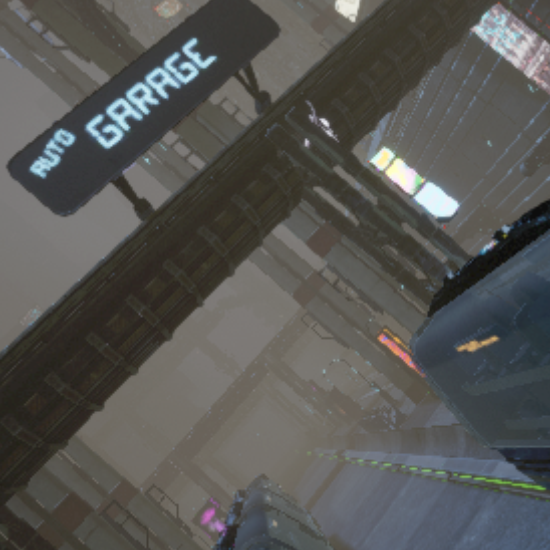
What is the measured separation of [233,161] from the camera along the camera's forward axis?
19323mm

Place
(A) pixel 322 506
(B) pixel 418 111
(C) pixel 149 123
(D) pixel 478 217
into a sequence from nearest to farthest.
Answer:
1. (C) pixel 149 123
2. (B) pixel 418 111
3. (D) pixel 478 217
4. (A) pixel 322 506

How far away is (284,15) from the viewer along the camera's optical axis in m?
74.8

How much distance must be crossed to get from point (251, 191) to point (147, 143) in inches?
139

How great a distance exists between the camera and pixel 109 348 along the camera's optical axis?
18.1 m

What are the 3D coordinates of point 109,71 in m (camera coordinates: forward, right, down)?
(31.22, -7.39, -9.59)

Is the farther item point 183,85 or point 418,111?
point 418,111

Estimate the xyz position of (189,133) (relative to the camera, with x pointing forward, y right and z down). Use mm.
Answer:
(30420, -3672, -6616)

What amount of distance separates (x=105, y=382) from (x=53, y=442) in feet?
6.51

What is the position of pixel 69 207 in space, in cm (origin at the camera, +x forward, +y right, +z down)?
(1654, -474, -169)

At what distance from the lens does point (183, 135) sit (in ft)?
100

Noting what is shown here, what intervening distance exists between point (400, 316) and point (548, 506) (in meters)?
12.8

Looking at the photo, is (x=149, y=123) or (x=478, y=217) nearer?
(x=149, y=123)

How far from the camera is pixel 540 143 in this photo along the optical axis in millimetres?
28609

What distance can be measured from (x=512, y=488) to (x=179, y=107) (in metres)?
14.8

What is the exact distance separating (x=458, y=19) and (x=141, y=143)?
12304 mm

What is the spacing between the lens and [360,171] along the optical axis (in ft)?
65.4

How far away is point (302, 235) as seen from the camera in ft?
96.6

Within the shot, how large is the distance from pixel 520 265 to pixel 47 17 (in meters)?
31.3

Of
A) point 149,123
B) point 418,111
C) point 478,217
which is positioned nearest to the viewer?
point 149,123

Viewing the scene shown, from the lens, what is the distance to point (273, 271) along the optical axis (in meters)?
40.0

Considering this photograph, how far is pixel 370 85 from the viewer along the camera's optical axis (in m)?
20.1
